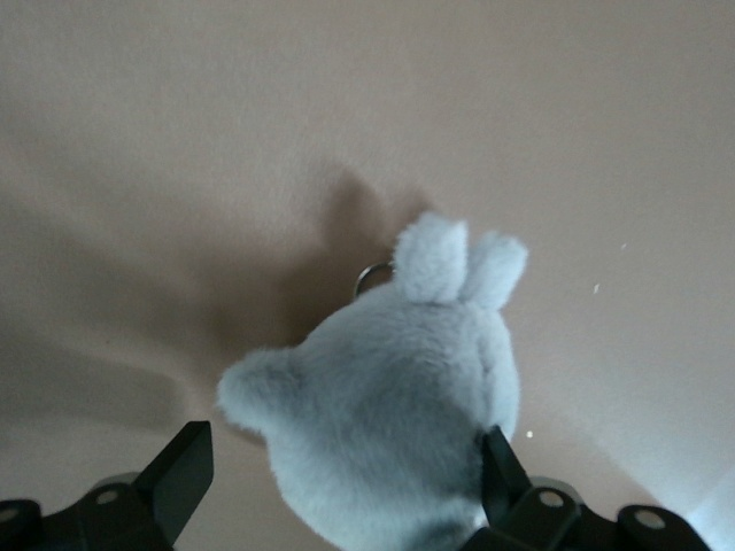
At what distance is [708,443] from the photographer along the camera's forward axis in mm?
319

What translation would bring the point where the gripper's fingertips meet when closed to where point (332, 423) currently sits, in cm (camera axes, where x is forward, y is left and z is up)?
(-3.7, 0.1, 2.1)

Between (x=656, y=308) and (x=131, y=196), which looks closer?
(x=131, y=196)

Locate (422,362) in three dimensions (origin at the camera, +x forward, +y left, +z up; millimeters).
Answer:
(134, -15, -25)

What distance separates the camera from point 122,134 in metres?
0.123

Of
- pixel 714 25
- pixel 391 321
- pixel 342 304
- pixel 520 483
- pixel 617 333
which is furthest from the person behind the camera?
pixel 617 333

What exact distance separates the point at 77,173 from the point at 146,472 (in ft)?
0.274

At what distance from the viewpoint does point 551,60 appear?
6.62 inches

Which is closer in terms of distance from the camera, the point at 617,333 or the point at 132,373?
the point at 132,373

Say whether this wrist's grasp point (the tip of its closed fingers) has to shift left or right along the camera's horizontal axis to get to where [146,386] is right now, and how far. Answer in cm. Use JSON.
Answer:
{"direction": "left", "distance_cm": 6.5}

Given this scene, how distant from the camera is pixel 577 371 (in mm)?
235

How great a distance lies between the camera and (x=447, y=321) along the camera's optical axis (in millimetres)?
139

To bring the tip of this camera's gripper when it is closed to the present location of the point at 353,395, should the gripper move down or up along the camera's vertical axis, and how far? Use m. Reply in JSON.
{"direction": "up", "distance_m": 0.029}

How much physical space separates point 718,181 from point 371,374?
0.220 metres

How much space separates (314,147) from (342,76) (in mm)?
24

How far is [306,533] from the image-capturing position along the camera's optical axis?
0.649ft

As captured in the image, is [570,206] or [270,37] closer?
[270,37]

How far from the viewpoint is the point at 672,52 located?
7.47 inches

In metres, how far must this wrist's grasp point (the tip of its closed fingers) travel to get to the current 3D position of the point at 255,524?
0.059

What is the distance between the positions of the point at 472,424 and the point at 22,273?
0.137 metres

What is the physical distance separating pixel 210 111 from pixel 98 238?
0.162 feet

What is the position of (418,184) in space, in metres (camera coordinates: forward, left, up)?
(0.163, -0.017, 0.035)

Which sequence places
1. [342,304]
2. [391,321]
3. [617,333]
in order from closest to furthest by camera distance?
1. [391,321]
2. [342,304]
3. [617,333]

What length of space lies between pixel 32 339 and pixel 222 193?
7.1 centimetres

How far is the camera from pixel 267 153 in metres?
0.140

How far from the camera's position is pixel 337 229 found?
15.7 cm

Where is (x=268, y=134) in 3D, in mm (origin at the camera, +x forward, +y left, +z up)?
(138, 32, 45)
